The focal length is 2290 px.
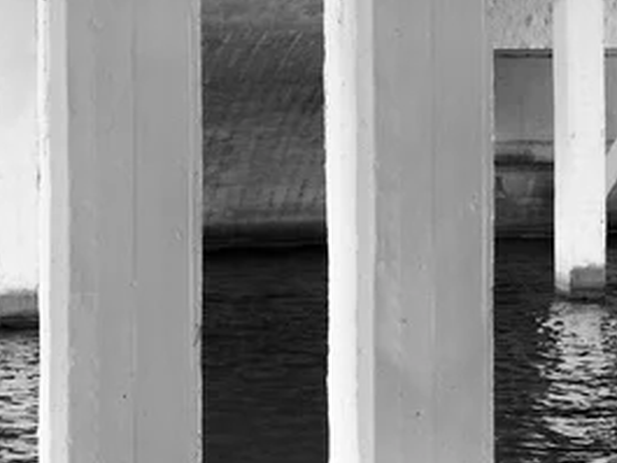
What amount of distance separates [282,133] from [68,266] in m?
21.6

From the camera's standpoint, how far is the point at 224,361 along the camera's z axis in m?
17.4

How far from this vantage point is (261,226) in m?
26.9

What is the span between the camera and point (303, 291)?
73.2ft

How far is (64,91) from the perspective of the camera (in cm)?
432

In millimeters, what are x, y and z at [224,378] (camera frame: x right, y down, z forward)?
(-602, 1056, 16595)

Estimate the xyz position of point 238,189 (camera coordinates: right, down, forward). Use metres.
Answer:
(-0.80, -0.48, 26.53)

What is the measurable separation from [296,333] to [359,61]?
574 inches

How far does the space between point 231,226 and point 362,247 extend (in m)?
22.3

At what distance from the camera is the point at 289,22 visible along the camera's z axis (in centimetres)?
2296

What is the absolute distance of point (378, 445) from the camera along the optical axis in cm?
450

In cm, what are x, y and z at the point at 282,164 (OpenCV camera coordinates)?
(-29, -77, 2630)

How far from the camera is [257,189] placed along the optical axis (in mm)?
26576

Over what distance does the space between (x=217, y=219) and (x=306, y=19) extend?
4.49m

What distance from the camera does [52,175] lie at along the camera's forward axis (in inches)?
172

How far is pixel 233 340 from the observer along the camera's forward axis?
18.6m
